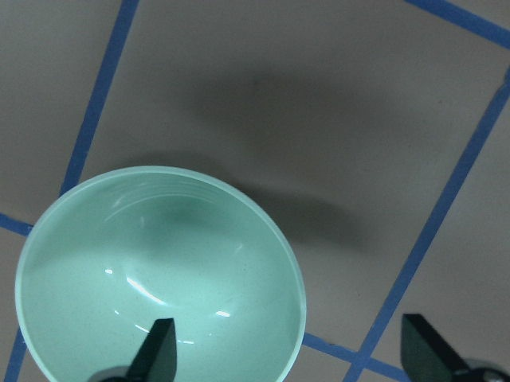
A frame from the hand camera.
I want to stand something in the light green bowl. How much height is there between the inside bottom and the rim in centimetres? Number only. 6.2
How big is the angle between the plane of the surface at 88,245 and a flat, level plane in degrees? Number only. 71
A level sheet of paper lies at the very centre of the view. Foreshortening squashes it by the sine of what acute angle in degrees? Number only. 79
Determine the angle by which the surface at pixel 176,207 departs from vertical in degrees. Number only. 84
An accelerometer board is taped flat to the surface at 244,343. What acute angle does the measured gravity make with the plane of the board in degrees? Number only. 28
